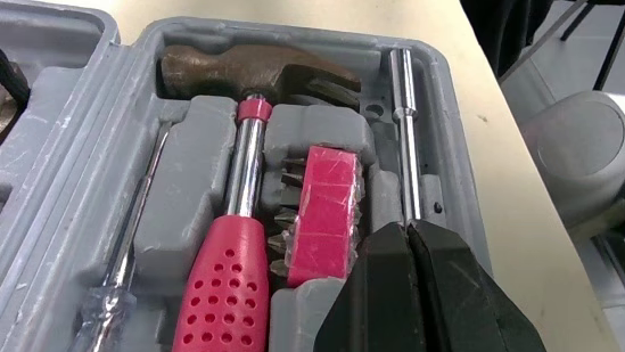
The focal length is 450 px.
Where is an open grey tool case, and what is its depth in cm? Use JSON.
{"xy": [57, 26], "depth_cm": 16.4}
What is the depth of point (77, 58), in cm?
16.6
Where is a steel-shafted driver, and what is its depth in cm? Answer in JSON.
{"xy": [406, 146], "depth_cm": 15.3}
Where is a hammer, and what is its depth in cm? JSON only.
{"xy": [233, 261], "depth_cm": 11.8}
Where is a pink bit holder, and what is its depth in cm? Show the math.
Location: (325, 209)
Edges: (297, 214), (357, 222)
Apparent size = √((357 - 297)² + (222 - 214)²) = 61 px
Actual size ≈ 1.8 cm
Depth = focal length × actual size / apparent size = 450 × 1.8 / 61 = 13.3 cm
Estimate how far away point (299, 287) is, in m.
0.115
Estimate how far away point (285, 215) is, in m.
0.133
